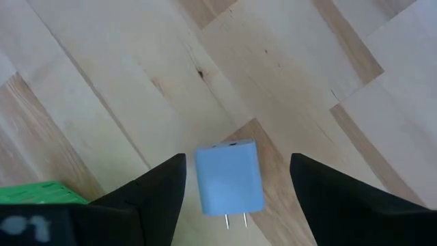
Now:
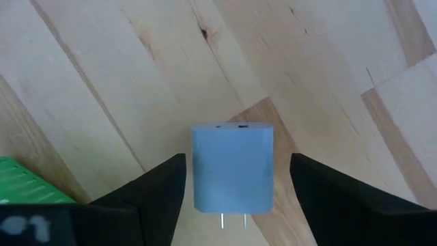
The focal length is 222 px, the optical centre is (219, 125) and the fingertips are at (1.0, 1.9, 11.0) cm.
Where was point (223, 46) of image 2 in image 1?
[216, 82]
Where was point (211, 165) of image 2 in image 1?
[211, 176]
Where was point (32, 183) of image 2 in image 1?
[74, 201]
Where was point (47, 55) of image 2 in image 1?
[84, 99]
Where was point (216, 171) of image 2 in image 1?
[216, 181]
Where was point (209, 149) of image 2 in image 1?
[209, 163]
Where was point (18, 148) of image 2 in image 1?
[63, 174]
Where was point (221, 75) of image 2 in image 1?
[216, 104]
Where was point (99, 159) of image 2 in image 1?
[125, 178]
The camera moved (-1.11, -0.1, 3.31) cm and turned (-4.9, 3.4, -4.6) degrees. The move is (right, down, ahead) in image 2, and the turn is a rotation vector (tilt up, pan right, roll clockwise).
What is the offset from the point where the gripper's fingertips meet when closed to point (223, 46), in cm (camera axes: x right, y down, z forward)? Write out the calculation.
Same point in image 1: (216, 82)
Lens distortion: small
Without the rotation = (216, 82) rotated by (4.9, -3.4, 4.6) degrees = (207, 61)
Disparity in x = 207 - 223 = -16 px
Pixels from centre = 207 - 219 = -12 px
Depth = (focal length * move right - pixels from centre * move ahead) / disparity = (222 * (-1.11) - (-12) * 3.31) / (-16) = (-246.42 - (-39.72)) / (-16) = -206.7 / (-16) = 12.9 cm
Right of the camera = (x - centre x) * depth / focal length = (223 - 219) * 12.9 / 222 = 0.2 cm
Down from the camera = (y - centre y) * depth / focal length = (46 - 125) * 12.9 / 222 = -4.6 cm
Offset = (right, down, depth) - fingertips = (0.2, -4.6, 12.9) - (1.0, 1.9, 11.0) = (-0.8, -6.5, 1.9) cm
Would the fingertips close on that exact spot? no
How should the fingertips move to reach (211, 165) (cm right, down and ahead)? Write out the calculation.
Same point in image 1: (211, 176)
Lens distortion: small
Without the rotation = (211, 176) rotated by (4.9, -3.4, 4.6) degrees = (195, 155)
Disparity in x = 195 - 211 = -16 px
Pixels from centre = 195 - 219 = -24 px
Depth = (focal length * move right - pixels from centre * move ahead) / disparity = (222 * (-1.11) - (-24) * 3.31) / (-16) = (-246.42 - (-79.44)) / (-16) = -166.98 / (-16) = 10.4 cm
Right of the camera = (x - centre x) * depth / focal length = (211 - 219) * 10.4 / 222 = -0.4 cm
Down from the camera = (y - centre y) * depth / focal length = (165 - 125) * 10.4 / 222 = 1.9 cm
Offset = (right, down, depth) - fingertips = (-0.4, 1.9, 10.4) - (1.0, 1.9, 11.0) = (-1.4, 0.0, -0.6) cm
Would the fingertips close on that exact spot? yes
